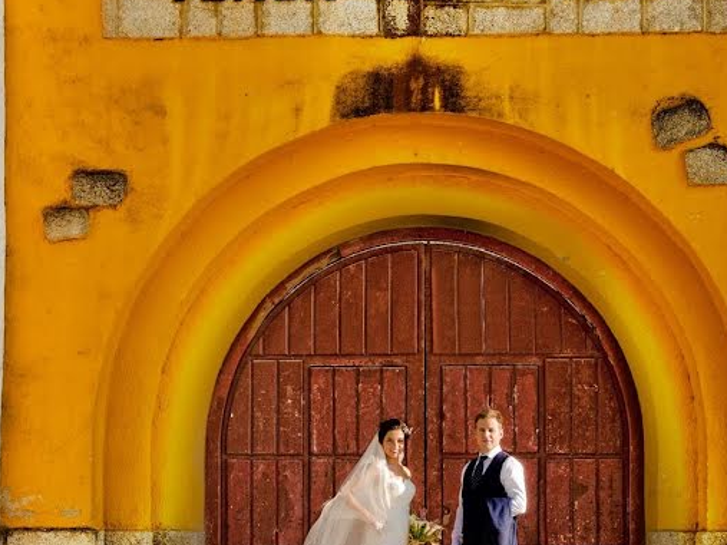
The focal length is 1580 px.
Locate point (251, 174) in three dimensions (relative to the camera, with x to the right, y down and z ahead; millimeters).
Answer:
(-623, -547, 8863)

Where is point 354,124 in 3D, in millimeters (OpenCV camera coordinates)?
(-46, -811, 8677)

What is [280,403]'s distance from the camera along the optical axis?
30.0 ft

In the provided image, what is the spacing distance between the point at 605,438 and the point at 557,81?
208 centimetres

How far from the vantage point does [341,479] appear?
907cm

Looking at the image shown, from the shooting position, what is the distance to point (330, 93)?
8639mm

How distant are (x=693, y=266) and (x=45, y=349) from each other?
358 cm

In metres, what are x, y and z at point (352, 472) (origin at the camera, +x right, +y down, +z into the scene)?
(-0.06, 1.10, 8.63)

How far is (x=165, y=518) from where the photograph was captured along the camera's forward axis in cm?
879

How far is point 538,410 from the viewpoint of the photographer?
357 inches

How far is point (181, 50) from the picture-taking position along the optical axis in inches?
343

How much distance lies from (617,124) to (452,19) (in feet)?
3.50

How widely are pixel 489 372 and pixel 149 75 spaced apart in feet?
8.36

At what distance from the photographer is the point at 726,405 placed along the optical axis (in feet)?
28.4

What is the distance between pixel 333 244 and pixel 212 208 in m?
0.77

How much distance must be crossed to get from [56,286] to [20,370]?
0.50 m

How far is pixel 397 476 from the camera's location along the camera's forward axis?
27.5ft

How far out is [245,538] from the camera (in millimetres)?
9093
